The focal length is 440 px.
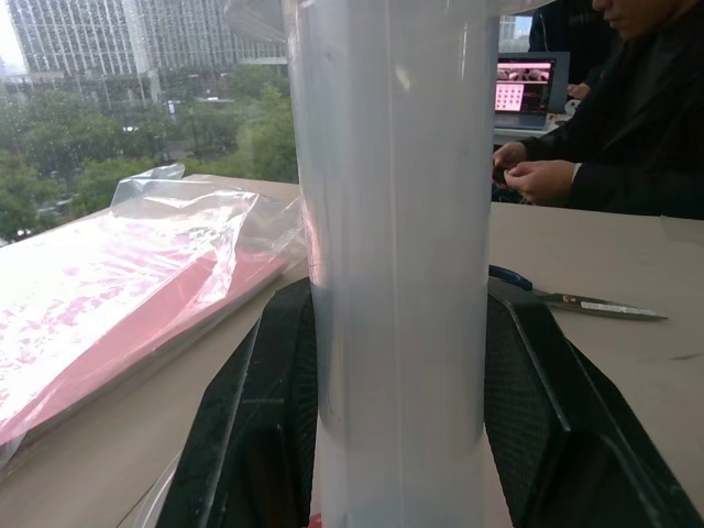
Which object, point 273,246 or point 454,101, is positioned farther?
point 273,246

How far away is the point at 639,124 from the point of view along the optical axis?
761 millimetres

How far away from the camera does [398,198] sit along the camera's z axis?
72 millimetres

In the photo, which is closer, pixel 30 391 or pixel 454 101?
pixel 454 101

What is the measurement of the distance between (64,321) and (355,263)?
0.328 meters

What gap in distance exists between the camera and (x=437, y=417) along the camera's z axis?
0.082 m

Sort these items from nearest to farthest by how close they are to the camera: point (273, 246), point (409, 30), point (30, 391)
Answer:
point (409, 30) → point (30, 391) → point (273, 246)

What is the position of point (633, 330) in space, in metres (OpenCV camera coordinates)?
(0.214, 0.051, 0.328)

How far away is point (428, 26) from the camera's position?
0.211 ft

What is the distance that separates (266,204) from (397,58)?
38.0 cm

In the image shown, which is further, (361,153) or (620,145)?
(620,145)

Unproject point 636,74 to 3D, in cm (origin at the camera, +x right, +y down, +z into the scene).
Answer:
(52.8, -35.4, 79.9)

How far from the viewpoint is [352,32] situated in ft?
0.216

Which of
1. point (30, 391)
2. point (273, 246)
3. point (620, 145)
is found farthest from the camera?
point (620, 145)

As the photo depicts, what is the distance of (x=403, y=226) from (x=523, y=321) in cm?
2.5

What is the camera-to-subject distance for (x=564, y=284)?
384 mm

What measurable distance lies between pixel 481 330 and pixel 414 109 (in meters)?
0.041

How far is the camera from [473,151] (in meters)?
0.072

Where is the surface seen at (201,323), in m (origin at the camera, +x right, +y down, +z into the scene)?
(-0.112, 0.045, 0.322)

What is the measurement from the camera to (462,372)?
0.263ft

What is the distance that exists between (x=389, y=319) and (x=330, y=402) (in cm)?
2.3

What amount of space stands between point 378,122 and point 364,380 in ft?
0.151

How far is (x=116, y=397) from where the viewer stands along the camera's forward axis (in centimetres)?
26.8
